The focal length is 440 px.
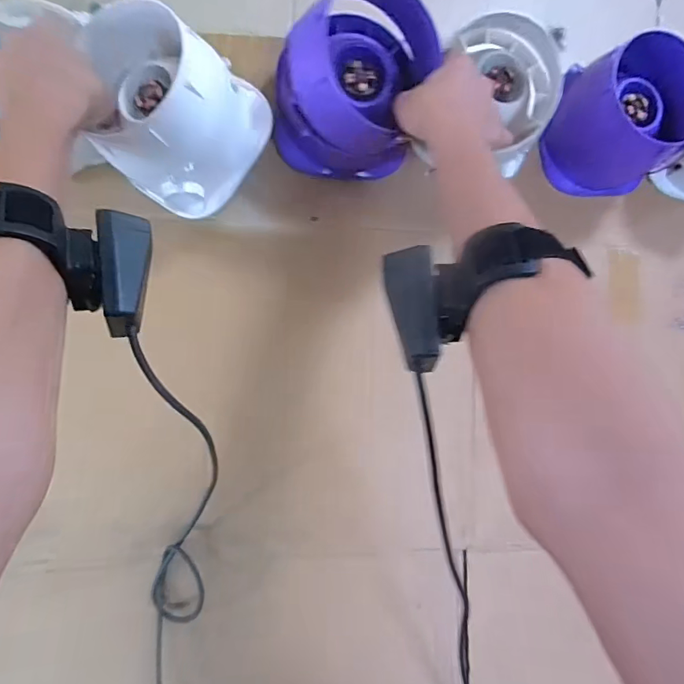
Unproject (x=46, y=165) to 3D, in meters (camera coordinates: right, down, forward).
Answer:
(-0.166, -0.099, 0.253)

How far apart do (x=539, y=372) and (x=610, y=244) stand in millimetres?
392

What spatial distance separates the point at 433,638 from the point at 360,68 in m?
0.559

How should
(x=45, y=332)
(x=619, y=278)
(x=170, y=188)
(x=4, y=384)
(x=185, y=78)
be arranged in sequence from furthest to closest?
(x=619, y=278) → (x=170, y=188) → (x=185, y=78) → (x=45, y=332) → (x=4, y=384)

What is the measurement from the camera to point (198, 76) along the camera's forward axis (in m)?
0.335

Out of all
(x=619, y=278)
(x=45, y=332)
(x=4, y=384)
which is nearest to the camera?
(x=4, y=384)

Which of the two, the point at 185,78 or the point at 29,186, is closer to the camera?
the point at 29,186

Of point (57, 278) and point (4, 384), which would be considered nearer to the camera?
point (4, 384)

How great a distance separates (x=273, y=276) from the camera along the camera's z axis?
1.582 ft

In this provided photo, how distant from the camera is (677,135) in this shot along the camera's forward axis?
446mm

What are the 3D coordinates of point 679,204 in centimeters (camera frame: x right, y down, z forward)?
(42.2, -17.1, 54.8)

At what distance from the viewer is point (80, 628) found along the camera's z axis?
1.395 feet

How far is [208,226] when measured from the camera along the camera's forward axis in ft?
1.457

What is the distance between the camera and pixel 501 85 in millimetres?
423

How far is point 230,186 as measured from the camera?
403mm

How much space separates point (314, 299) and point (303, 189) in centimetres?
11.5

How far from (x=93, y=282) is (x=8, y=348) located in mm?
67

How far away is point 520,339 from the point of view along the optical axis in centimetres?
21.9

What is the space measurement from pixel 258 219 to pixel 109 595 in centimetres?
40.4

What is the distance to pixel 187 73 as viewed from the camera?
1.069 ft

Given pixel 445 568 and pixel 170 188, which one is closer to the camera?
pixel 170 188

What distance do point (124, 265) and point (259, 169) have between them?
0.231m

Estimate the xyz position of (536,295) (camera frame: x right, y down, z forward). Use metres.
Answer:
(0.096, -0.023, 0.217)
